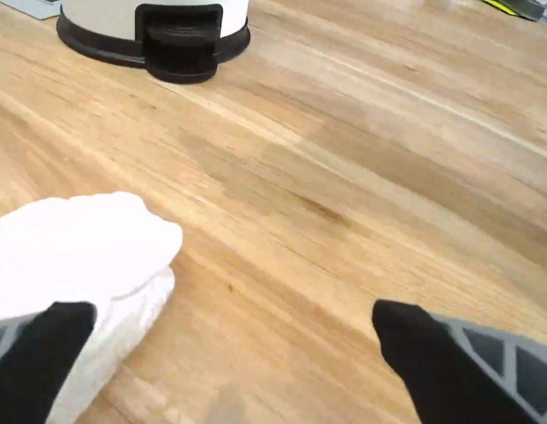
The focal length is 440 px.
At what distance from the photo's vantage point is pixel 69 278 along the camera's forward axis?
0.14 meters

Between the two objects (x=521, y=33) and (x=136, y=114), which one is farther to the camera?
(x=521, y=33)

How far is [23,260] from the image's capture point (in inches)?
5.63

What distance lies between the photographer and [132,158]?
0.25m

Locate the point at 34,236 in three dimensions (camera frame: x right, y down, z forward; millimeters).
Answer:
(-88, 9, 152)

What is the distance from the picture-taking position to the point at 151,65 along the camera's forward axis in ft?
1.06

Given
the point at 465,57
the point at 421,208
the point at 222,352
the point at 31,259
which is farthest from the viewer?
the point at 465,57

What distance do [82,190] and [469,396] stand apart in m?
0.21

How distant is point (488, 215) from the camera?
27.6 cm

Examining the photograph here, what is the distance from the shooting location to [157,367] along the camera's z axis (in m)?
0.16

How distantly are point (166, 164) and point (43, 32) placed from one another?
0.722 feet

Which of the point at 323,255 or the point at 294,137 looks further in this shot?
the point at 294,137

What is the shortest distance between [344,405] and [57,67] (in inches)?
12.15

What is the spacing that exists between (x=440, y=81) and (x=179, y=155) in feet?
0.96

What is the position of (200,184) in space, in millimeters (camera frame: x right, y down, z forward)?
(-41, -15, 245)

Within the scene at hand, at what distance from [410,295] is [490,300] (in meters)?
0.04

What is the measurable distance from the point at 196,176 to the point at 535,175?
255 mm

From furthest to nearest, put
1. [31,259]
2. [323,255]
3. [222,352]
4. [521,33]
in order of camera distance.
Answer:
[521,33] > [323,255] > [222,352] > [31,259]

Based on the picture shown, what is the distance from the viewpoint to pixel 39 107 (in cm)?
27.1

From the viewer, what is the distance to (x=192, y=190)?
24.1 centimetres

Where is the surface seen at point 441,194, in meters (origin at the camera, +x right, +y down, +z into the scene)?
(0.110, -0.011, 0.283)

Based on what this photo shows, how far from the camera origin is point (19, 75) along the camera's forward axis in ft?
0.97

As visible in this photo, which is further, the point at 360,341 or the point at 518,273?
the point at 518,273
